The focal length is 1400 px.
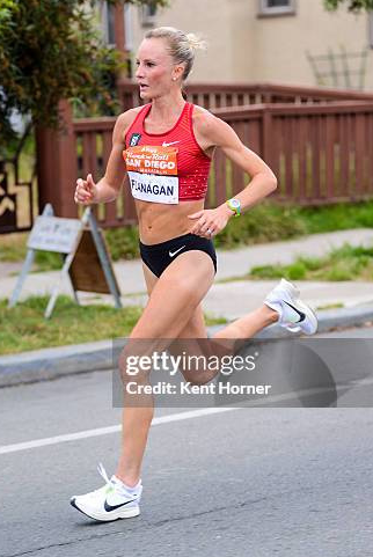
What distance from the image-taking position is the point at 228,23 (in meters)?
25.7

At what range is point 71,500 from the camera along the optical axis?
5811mm

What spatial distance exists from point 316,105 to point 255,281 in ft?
16.0

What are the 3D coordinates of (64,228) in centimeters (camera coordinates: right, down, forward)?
(-94, -38, 1075)

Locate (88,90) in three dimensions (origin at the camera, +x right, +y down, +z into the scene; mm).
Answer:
(-770, -1477, 10998)

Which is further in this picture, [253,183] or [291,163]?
[291,163]

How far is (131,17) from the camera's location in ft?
88.4

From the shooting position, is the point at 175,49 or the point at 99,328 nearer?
the point at 175,49

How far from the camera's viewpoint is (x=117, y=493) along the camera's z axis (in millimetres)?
5715

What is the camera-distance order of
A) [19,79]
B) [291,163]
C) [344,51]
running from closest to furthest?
[19,79]
[291,163]
[344,51]

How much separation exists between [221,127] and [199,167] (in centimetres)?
19

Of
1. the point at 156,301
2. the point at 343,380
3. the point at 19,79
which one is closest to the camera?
the point at 156,301

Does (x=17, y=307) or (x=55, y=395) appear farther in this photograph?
(x=17, y=307)

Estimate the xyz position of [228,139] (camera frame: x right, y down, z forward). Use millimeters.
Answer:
(173, -569, 5733)

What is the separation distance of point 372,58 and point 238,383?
16457mm

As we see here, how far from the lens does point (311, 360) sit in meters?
9.49

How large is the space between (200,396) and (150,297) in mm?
2702

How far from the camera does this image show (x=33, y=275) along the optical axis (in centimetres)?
1300

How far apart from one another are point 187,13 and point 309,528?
21.2 metres

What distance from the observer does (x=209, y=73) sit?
25.9 meters

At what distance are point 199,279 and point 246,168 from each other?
0.50 m

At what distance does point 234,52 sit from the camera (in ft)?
84.4

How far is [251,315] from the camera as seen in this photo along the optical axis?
6.36m
